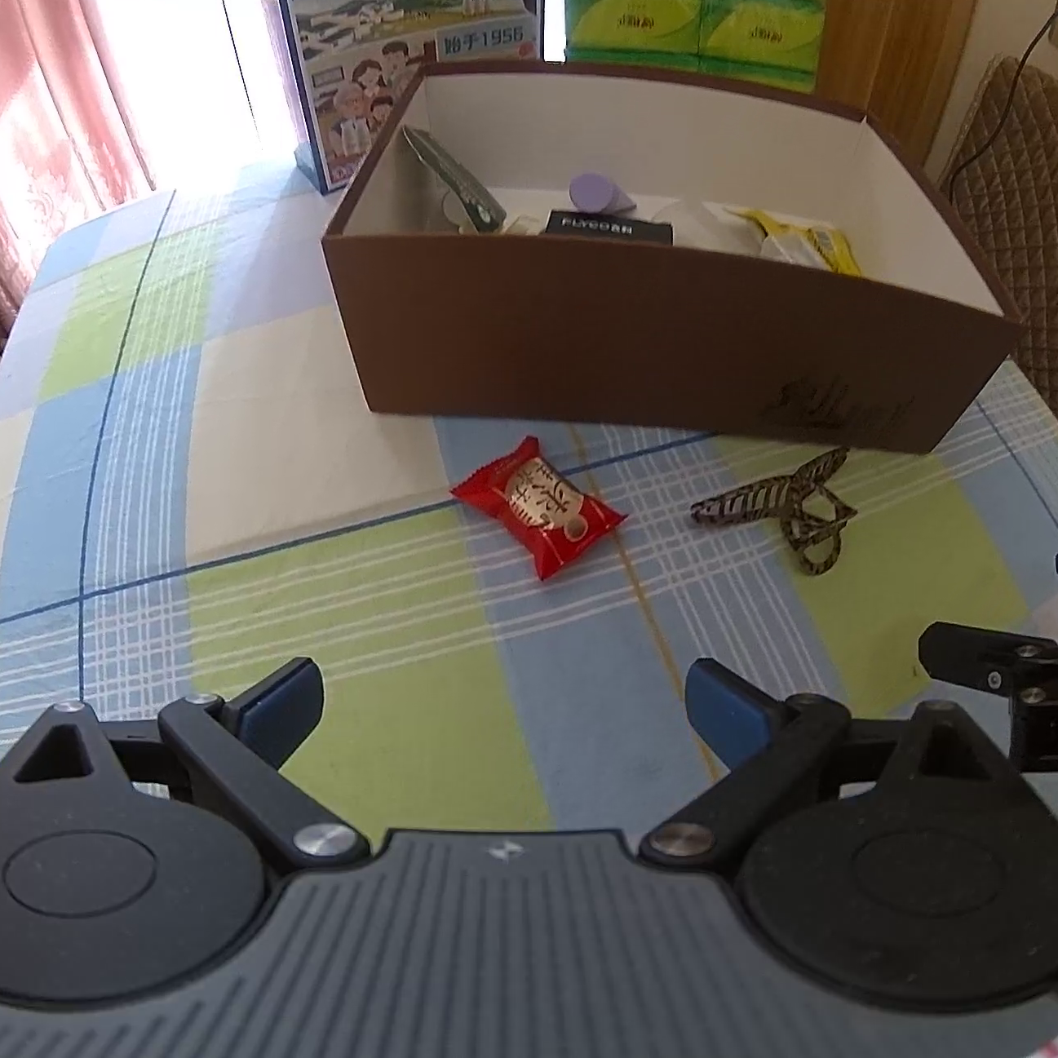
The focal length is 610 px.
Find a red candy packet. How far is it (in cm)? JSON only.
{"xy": [519, 489], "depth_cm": 28.3}
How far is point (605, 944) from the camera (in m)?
0.045
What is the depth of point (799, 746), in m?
0.078
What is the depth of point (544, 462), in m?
0.293
